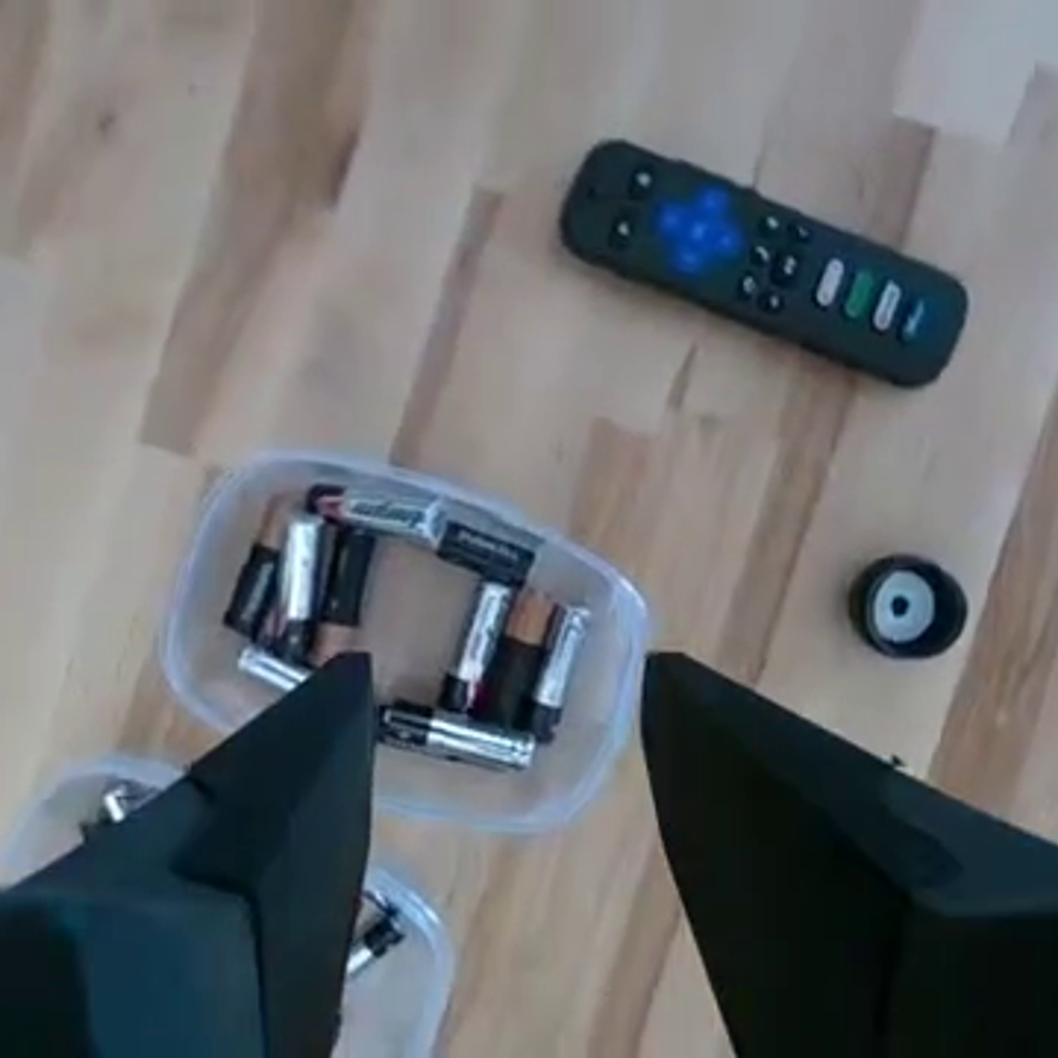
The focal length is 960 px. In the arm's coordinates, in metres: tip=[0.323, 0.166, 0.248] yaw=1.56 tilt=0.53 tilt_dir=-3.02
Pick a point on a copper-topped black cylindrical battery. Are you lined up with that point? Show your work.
Copper-topped black cylindrical battery: at (504, 706)
Where the gripper would land: (512, 702)
Error right in the image ~ -0.003 m
Error up in the image ~ -0.001 m
Image right, in the arm's axes = (cos(yaw), sin(yaw)) = (cos(1.56), sin(1.56)) = (0.011, 1.000)
Image up, in the arm's axes = (-sin(yaw), cos(yaw)) = (-1.000, 0.011)
Move = error right * image right + error up * image up = -0.003 * (0.011, 1.000) + (-0.001) * (-1.000, 0.011) = (0.001, -0.003) m
Target = tip + move = (0.323, 0.166) + (0.001, -0.003) = (0.324, 0.163) m
Distance to move = sqrt(0.001**2 + (-0.003)**2) = 0.003 m
Lined up (within 0.02 m)? 0.003 < 0.02, so yes
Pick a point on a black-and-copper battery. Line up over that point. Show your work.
Black-and-copper battery: at (486, 627)
Where the gripper would land: (512, 702)
Error right in the image ~ -0.008 m
Error up in the image ~ 0.027 m
Image right, in the arm's axes = (cos(yaw), sin(yaw)) = (cos(1.56), sin(1.56)) = (0.011, 1.000)
Image up, in the arm's axes = (-sin(yaw), cos(yaw)) = (-1.000, 0.011)
Move = error right * image right + error up * image up = -0.008 * (0.011, 1.000) + 0.027 * (-1.000, 0.011) = (-0.027, -0.008) m
Target = tip + move = (0.323, 0.166) + (-0.027, -0.008) = (0.296, 0.158) m
Distance to move = sqrt((-0.027)**2 + (-0.008)**2) = 0.028 m
Lined up before the move (within 0.02 m)? 0.028 >= 0.02, so no
